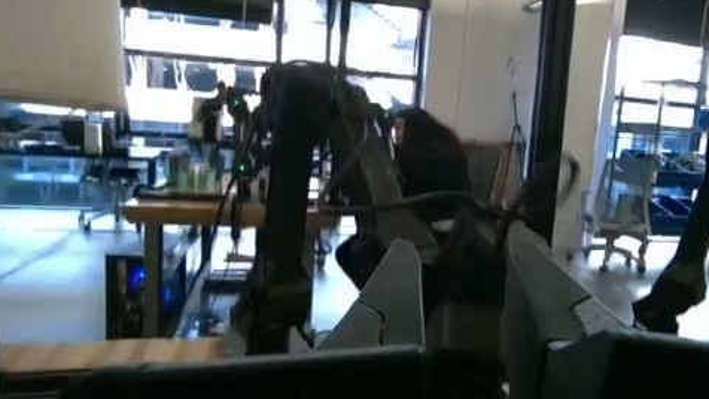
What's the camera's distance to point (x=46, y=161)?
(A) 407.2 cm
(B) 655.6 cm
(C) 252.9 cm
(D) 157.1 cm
(A)
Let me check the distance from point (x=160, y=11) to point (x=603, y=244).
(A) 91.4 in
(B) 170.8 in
(B)
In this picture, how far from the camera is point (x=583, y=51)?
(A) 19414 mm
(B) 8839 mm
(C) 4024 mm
(C)
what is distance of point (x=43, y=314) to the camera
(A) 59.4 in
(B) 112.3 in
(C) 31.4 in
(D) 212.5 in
(B)
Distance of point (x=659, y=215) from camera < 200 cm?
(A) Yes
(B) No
(B)
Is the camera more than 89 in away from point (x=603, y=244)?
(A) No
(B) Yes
(B)
